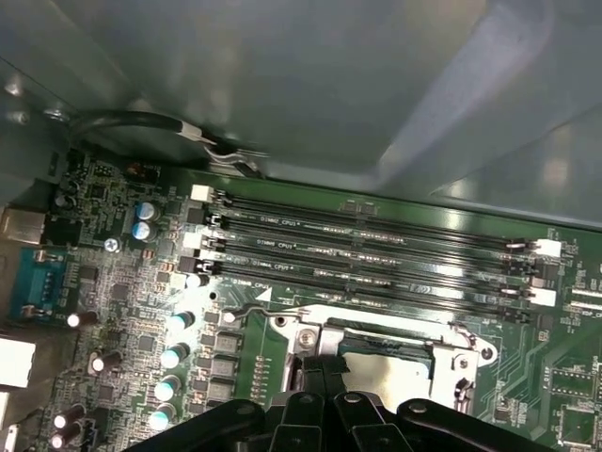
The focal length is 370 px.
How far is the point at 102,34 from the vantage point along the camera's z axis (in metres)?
0.080

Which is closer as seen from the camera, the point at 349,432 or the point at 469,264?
the point at 349,432

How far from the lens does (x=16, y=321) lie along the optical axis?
0.518ft

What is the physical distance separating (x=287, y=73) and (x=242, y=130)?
4.5cm

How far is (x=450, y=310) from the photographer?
6.60 inches

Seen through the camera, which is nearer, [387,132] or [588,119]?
[588,119]

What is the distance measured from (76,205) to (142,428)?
10.6 centimetres

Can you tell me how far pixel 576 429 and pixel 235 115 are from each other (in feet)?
0.644

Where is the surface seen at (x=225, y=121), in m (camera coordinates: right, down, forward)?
(-0.024, -0.035, 0.122)

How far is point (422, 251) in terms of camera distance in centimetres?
16.9

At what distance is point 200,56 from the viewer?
8.3 cm

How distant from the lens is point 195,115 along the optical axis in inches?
4.71

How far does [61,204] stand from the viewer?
169mm

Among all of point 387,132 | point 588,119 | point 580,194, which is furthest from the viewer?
point 580,194

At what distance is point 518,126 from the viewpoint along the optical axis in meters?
0.085

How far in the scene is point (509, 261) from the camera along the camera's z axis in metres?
0.167

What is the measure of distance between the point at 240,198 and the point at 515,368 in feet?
0.482

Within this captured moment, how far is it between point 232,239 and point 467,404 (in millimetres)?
126

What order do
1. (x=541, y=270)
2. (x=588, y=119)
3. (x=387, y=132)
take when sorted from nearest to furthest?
(x=588, y=119) → (x=387, y=132) → (x=541, y=270)

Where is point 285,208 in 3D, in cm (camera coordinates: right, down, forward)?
(-0.6, -1.0, 17.1)

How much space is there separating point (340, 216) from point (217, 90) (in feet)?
0.287

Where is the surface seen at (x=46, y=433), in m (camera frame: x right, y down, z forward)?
(-0.112, 0.090, 0.164)

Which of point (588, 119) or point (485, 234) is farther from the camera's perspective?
point (485, 234)
